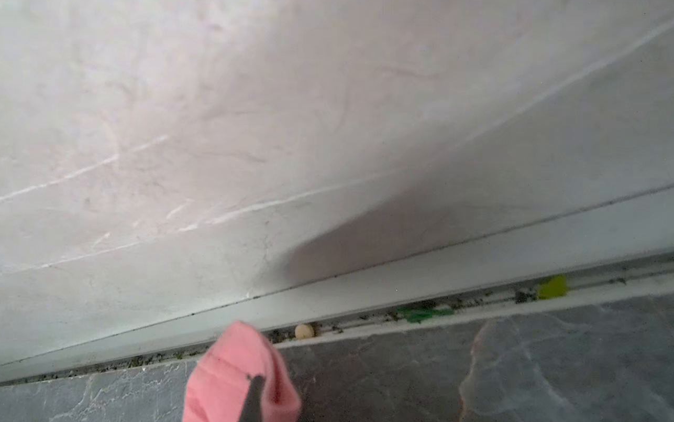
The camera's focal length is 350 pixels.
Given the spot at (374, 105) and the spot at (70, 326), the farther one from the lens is the spot at (70, 326).
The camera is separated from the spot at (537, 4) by 8 cm.
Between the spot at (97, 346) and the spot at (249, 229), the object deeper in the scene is the spot at (97, 346).
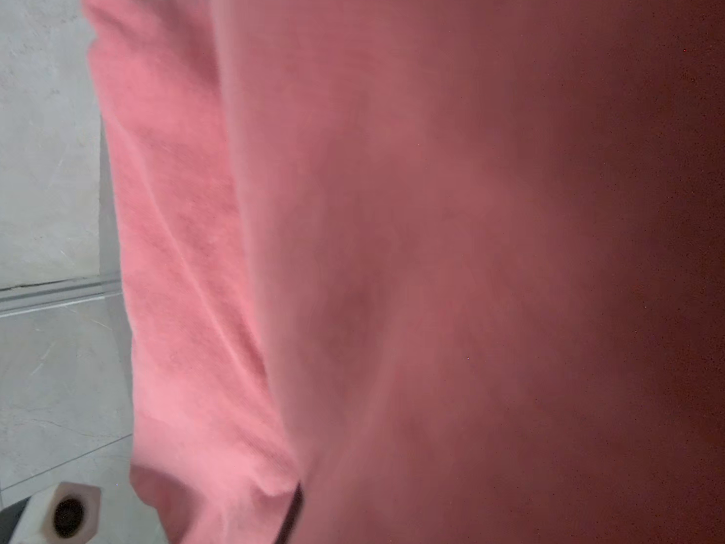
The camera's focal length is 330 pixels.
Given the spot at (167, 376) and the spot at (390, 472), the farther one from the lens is the spot at (167, 376).
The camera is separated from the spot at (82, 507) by 21 cm.
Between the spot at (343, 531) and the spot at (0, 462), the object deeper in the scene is the spot at (0, 462).
